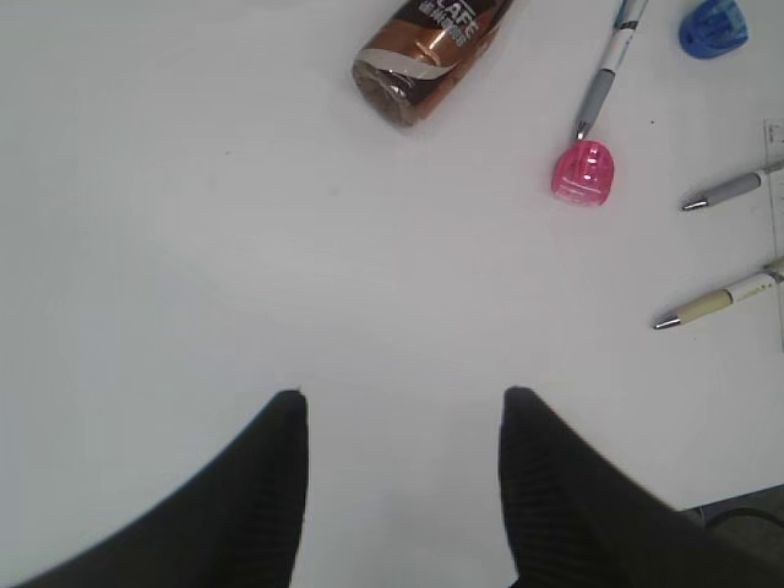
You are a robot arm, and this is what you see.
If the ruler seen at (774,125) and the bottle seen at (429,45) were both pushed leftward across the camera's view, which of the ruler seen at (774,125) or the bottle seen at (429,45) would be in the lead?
the bottle

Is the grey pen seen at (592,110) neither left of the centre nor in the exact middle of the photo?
yes

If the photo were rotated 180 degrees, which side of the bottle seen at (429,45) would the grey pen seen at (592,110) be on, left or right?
left

